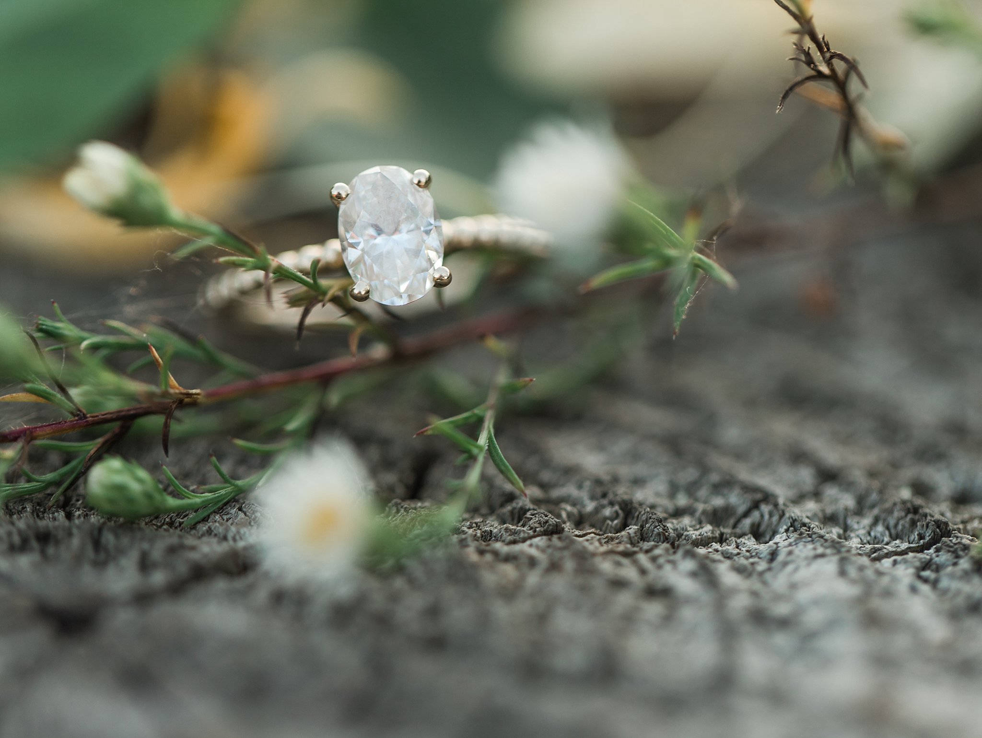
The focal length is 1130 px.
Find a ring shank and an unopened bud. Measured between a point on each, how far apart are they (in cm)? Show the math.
Ring shank: at (333, 255), depth: about 6.9 cm
Unopened bud: at (118, 186), depth: about 6.1 cm
Gap in the image plane: about 1.1 cm
Depth gap = 6.9 - 6.1 = 0.8 cm
Total distance = sqrt(gap in the image plane^2 + depth gap^2) = sqrt(1.1^2 + 0.8^2) = 1.4 cm
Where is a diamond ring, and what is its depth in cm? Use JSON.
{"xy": [391, 240], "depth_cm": 6.6}
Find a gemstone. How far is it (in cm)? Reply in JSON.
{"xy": [391, 235], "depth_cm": 6.6}
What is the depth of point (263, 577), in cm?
5.4
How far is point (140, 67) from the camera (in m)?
0.096
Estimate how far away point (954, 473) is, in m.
0.071
